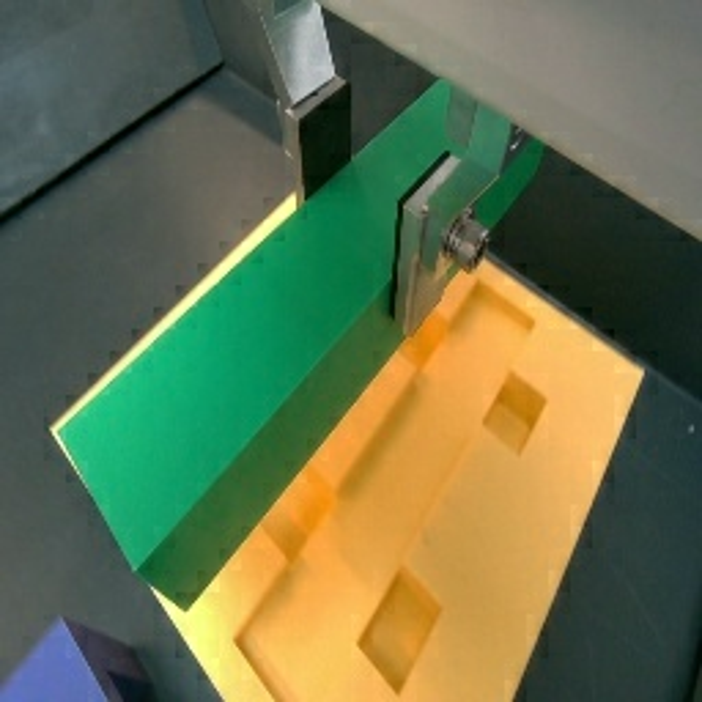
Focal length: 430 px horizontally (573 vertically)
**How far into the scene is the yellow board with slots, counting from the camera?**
19.5 centimetres

